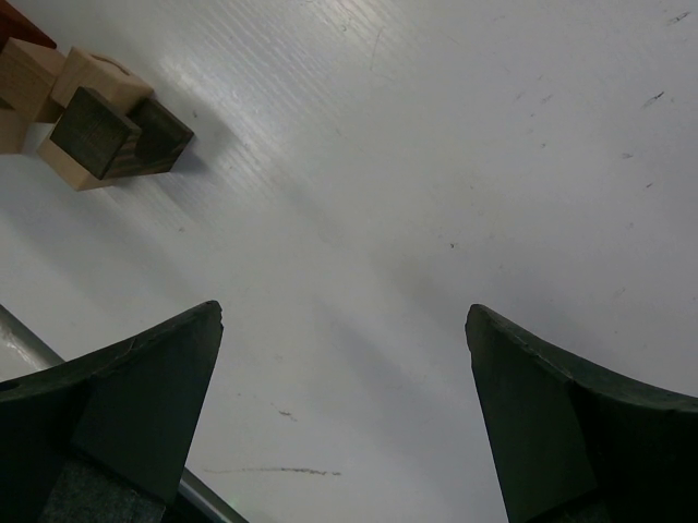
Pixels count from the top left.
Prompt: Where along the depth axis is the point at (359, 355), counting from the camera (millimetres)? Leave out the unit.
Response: 267

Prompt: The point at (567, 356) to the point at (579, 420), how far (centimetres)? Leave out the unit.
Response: 2.6

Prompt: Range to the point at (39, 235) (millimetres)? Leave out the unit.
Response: 274

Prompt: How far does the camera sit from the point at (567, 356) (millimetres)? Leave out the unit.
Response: 96

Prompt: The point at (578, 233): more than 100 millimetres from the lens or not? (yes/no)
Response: Yes.

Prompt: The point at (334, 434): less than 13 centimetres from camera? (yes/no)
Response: No.

